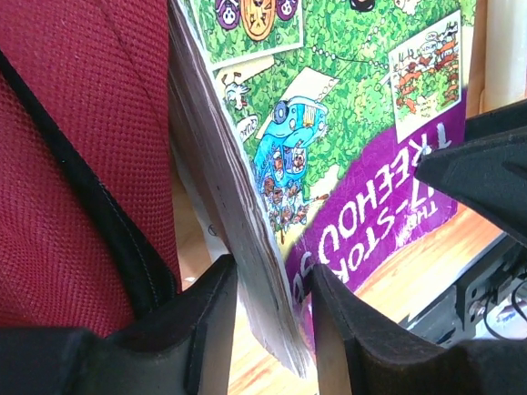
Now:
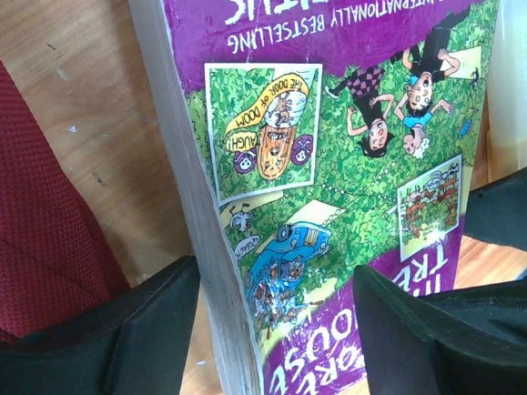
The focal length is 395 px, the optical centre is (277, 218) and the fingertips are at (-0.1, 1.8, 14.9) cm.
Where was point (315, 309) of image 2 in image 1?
[322, 205]
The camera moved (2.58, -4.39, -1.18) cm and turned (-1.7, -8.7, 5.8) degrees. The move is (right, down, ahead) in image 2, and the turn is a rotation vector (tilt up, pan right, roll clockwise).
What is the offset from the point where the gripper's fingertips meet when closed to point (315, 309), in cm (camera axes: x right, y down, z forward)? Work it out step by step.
Match in image 1: (322, 205)
Lens distortion: small
Corrected for the turn = (322, 205) rotated by (1.7, 8.7, -5.8) degrees = (382, 185)
Disparity in y = 185 - 309 = -124 px
Pixels from centre = 185 - 218 = -33 px
Depth = (focal length × move down - pixels from centre × move ahead) / disparity = (395 × (-4.39) - (-33) × (-1.18)) / (-124) = (-1734.05 - 38.94) / (-124) = -1772.99 / (-124) = 14.3 cm
Right of the camera = (x - centre x) × depth / focal length = (315 - 277) × 14.3 / 395 = 1.4 cm
Down from the camera = (y - centre y) × depth / focal length = (309 - 218) × 14.3 / 395 = 3.3 cm
Offset = (right, down, depth) - fingertips = (1.4, 3.3, 14.3) - (-0.1, 1.8, 14.9) = (1.5, 1.5, -0.6) cm
Is that point where the fingertips would close? yes
